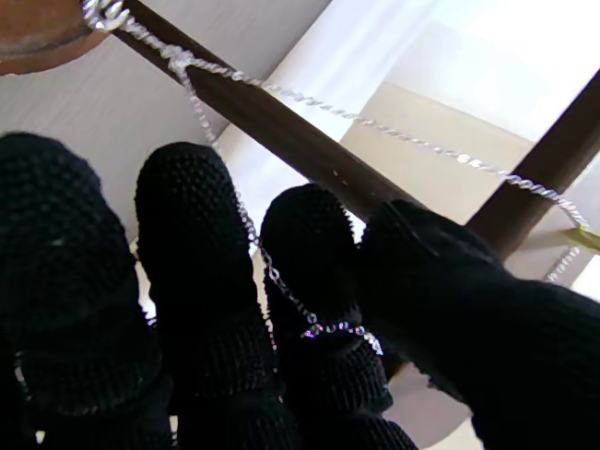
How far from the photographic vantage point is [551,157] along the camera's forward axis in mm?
142

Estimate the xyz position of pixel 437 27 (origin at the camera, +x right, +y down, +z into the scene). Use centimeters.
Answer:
(8.9, -13.3, 36.6)

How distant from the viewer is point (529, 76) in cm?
34.8

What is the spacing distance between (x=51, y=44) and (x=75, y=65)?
4.7 centimetres

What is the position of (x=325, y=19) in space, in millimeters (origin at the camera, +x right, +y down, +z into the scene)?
(16, -149, 382)

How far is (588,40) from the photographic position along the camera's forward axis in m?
0.36

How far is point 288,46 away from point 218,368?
0.33 m

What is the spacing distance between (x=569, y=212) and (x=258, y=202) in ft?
0.71

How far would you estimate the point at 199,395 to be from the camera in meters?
0.08

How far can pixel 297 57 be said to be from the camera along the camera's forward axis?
1.239 feet

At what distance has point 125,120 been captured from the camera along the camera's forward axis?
10.75 inches

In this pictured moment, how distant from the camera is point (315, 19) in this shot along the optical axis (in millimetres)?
383

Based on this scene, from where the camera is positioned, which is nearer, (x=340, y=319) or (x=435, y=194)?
(x=340, y=319)

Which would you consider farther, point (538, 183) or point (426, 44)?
point (426, 44)

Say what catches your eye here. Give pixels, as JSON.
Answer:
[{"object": "necklace", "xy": [261, 243]}]

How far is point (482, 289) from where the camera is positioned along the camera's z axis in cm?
7.4

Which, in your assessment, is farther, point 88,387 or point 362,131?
point 362,131

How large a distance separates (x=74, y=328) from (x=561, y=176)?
0.12 m
